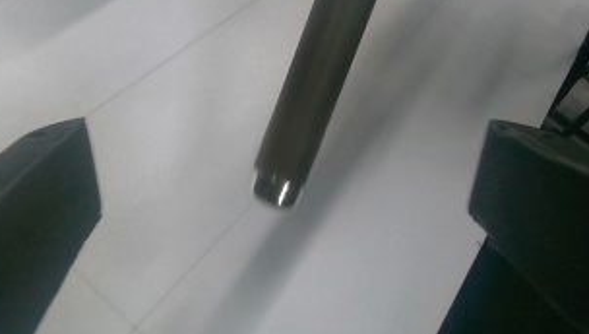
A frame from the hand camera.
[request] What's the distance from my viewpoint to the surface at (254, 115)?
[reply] 23.3 cm
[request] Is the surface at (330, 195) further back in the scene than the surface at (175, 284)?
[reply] yes
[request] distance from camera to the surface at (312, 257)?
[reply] 20.4 cm
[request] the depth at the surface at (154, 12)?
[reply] 24.8 cm
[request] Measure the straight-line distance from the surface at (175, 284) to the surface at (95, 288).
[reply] 3.3 cm
